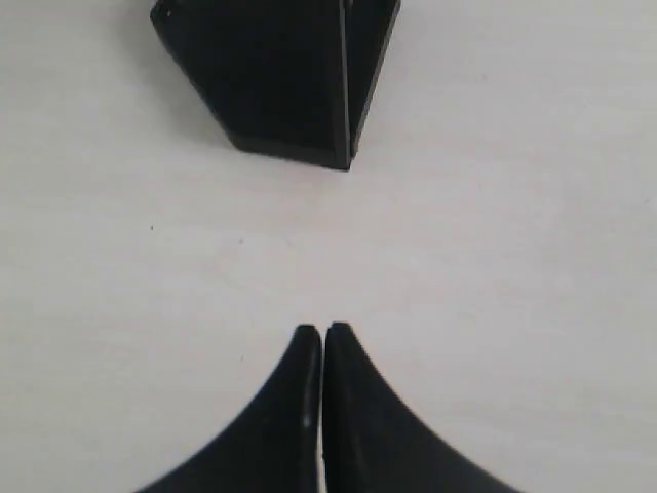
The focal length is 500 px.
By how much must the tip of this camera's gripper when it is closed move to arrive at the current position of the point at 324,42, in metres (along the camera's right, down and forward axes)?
(-0.001, -0.147, 0.199)

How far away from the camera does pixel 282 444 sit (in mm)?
70

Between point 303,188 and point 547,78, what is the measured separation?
0.813 feet

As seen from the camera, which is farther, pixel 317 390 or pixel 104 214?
pixel 104 214

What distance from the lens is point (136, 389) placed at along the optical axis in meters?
0.360

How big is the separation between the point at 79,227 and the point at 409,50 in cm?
34.4

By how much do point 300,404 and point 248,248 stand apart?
0.330 m

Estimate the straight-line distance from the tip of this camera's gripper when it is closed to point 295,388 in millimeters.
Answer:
35

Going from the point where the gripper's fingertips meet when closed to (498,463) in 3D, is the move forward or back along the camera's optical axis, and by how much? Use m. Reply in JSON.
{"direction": "forward", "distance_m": 0.199}

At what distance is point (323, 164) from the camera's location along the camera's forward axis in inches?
17.13

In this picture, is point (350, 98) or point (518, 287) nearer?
point (518, 287)

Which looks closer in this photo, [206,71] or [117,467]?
[117,467]

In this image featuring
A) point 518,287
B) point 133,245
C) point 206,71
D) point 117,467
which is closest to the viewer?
point 117,467

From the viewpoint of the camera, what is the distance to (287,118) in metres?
0.448

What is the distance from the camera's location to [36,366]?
0.374 meters

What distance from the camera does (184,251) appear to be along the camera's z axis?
0.410 m

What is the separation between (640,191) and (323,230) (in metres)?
0.252

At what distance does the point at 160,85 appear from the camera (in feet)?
1.645

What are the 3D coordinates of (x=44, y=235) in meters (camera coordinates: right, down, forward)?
(-0.237, 0.008, 0.428)

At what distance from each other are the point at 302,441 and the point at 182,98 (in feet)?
1.535

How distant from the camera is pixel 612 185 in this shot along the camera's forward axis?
1.339 feet

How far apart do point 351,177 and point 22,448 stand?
31.1 cm

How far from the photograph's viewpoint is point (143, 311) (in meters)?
0.388

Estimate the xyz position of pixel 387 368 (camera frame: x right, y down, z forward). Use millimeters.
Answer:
(42, 99, 353)

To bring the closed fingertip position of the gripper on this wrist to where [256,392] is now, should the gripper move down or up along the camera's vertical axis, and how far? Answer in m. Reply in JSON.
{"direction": "down", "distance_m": 0.084}

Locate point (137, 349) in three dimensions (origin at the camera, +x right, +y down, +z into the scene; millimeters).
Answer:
(-140, 91, 374)

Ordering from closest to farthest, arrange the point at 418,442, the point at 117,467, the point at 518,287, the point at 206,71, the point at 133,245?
1. the point at 418,442
2. the point at 117,467
3. the point at 518,287
4. the point at 133,245
5. the point at 206,71
